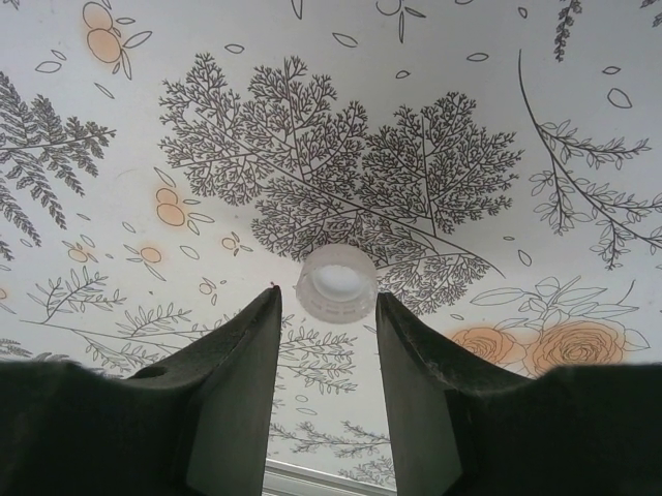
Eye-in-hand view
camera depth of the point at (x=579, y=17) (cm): 10.7
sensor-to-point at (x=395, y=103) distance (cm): 12.5
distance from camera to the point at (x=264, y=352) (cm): 10.9
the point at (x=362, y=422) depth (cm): 22.1
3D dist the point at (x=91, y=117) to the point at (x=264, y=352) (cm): 10.1
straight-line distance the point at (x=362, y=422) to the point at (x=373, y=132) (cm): 16.0
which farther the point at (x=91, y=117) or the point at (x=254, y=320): point at (x=91, y=117)
